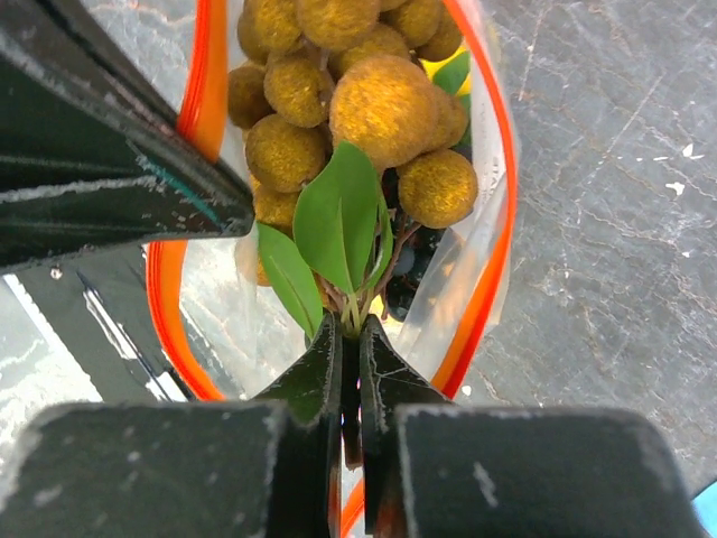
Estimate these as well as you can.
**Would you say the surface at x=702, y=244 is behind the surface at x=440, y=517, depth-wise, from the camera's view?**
yep

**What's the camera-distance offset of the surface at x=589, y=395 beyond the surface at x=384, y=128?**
Approximately 20.7 cm.

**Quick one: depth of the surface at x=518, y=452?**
About 3.2 cm from the camera.

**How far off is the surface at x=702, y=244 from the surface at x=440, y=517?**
About 35.3 cm.

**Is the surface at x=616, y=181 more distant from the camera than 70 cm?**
nope

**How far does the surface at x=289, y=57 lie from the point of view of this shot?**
Approximately 12.9 cm.

